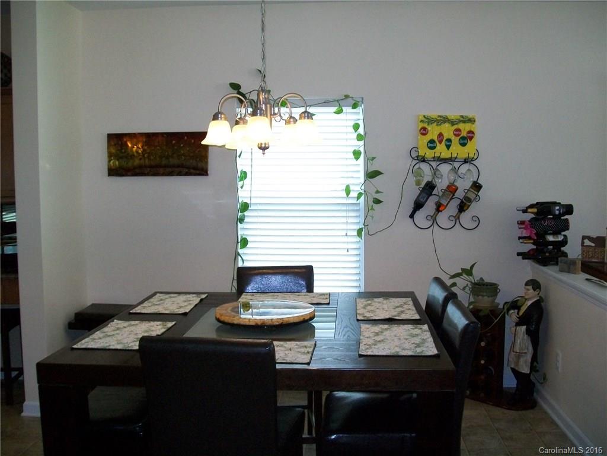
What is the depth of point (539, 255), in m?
4.108
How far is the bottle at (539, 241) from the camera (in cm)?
413.8
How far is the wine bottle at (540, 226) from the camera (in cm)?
413.0
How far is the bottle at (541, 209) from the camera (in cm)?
412.1
